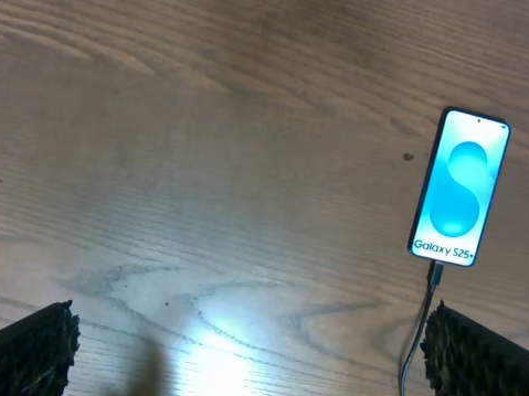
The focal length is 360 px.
Operator: Which direction, left or right, aligns the end effector with the phone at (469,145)?
Robot: Right
Operator: How far in front of the tool tip does the phone sit along the approach axis, ignoring sideways offset, in m?
Robot: Approx. 0.29 m
